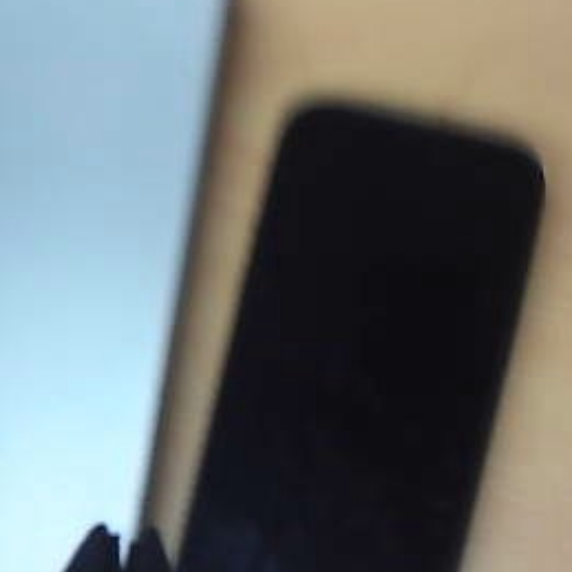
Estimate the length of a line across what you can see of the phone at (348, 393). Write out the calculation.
Real span ≈ 7.8 cm
Endpoints: (227, 364), (489, 427)
Apparent span = sqrt((489 - 227)^2 + (427 - 364)^2) = 269 px
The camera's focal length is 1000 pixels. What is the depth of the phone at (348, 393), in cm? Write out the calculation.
Distance from the camera = focal length * real span / apparent span = 1000 * 7.8 / 269 = 29.0 cm
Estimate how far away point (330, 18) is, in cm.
31.5
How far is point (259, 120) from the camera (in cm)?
31.7
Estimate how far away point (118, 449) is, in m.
0.299
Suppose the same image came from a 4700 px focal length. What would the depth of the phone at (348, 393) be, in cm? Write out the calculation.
Distance from the camera = focal length * real span / apparent span = 4700 * 7.8 / 269 = 136.3 cm
